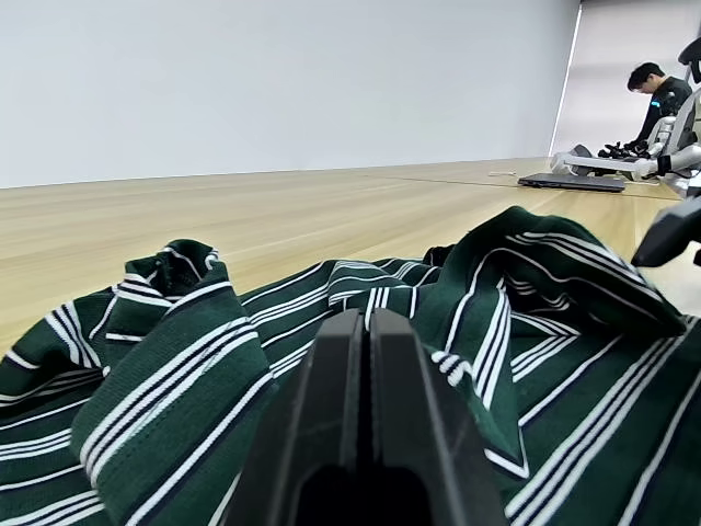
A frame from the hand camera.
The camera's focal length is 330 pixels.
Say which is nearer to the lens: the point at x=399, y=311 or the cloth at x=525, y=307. The point at x=399, y=311
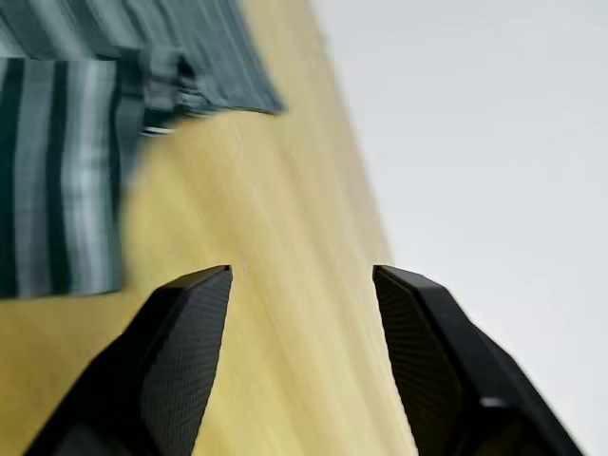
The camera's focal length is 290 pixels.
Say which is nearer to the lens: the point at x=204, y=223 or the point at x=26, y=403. The point at x=26, y=403
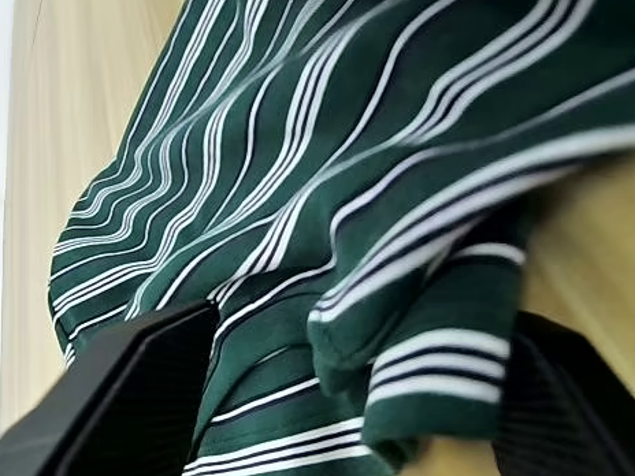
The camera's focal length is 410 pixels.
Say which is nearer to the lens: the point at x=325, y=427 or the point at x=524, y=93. The point at x=524, y=93
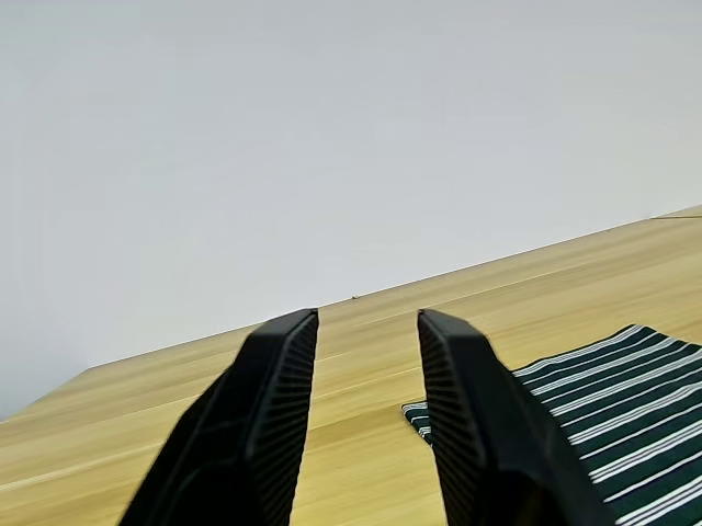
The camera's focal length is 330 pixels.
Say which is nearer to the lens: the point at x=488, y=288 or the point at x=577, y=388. The point at x=577, y=388
